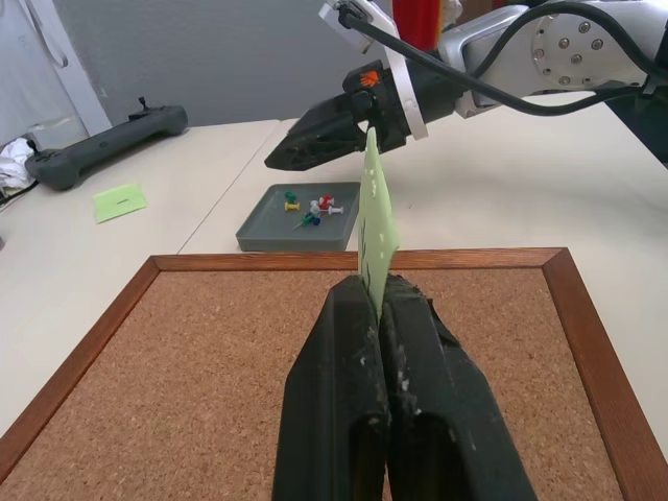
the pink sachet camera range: pink sachet not found
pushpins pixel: x=313, y=207
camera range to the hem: no hem visible
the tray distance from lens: 14.1 inches
